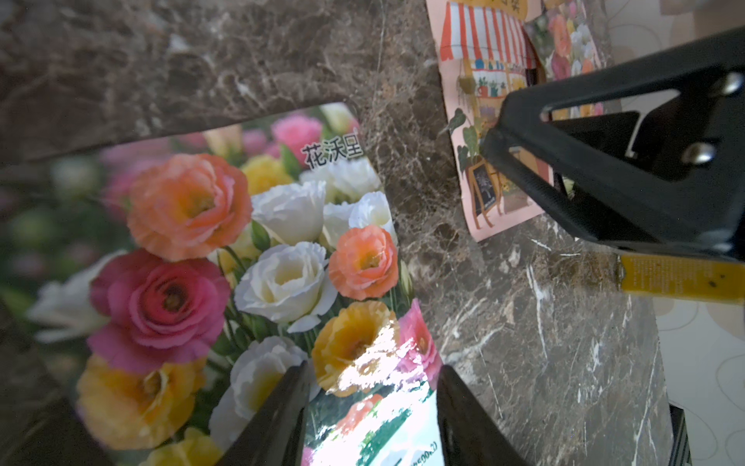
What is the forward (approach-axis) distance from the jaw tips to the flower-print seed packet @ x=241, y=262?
Approx. 0.013 meters.
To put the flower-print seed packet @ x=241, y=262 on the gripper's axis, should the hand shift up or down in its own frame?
Up.
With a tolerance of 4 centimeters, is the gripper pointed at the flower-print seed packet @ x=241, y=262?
No.
